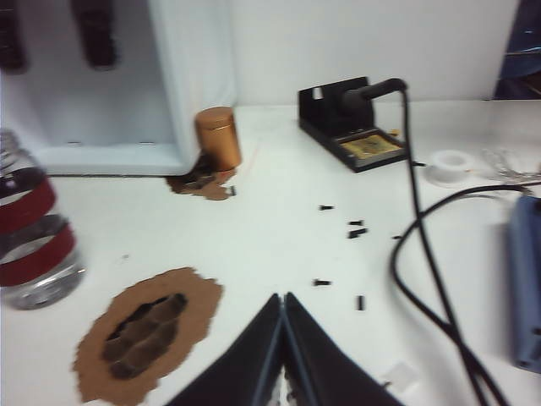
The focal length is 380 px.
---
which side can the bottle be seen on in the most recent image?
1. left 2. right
1
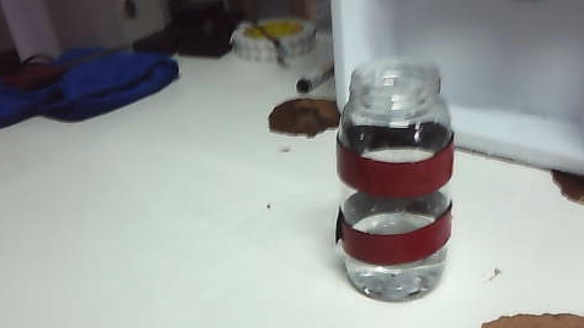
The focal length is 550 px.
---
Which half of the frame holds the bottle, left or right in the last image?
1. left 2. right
2
